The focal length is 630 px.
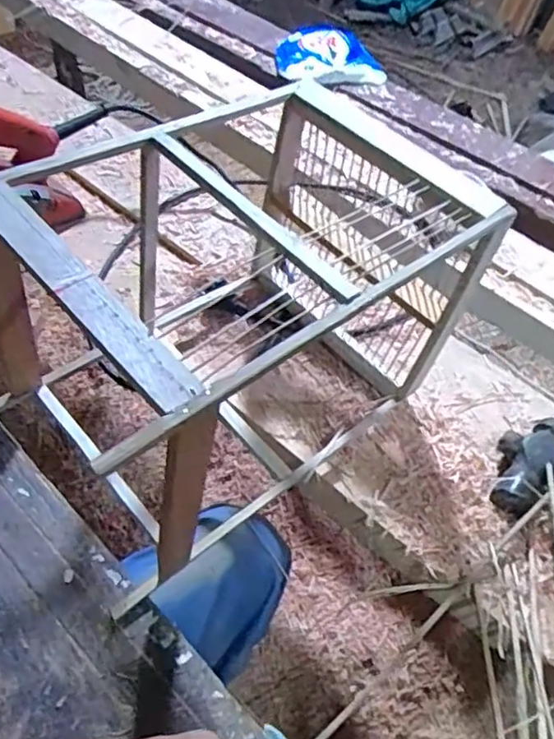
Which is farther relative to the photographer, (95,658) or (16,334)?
(16,334)

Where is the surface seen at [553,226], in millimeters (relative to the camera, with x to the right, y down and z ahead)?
(384, -199, 902)

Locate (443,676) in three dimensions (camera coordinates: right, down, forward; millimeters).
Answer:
(236, 436, 907)

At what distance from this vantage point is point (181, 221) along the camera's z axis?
764mm

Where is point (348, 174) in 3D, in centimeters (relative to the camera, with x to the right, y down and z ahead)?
(9.8, -27.0, 88.6)

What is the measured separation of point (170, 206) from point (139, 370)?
497mm

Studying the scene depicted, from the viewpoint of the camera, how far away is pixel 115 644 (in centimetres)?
43.6

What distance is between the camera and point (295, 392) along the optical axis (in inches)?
24.85

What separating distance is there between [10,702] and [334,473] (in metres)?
0.308

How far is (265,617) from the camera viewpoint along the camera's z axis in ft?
1.872

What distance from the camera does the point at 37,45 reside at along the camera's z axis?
5.811ft

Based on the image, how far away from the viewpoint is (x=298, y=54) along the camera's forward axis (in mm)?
1076

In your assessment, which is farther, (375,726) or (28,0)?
(28,0)

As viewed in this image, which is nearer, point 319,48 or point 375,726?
point 375,726

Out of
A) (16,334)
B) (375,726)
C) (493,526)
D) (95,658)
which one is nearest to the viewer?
(95,658)

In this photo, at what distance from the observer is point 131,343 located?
0.333 metres

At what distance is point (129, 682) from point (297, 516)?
60.9cm

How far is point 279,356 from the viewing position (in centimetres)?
34.6

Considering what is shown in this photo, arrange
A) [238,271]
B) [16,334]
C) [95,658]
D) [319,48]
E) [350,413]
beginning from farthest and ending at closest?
1. [319,48]
2. [238,271]
3. [350,413]
4. [16,334]
5. [95,658]

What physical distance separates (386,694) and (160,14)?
3.900 feet

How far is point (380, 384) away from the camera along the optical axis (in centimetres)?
62.5

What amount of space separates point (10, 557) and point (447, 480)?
1.220 feet

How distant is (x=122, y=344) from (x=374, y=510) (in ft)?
1.012
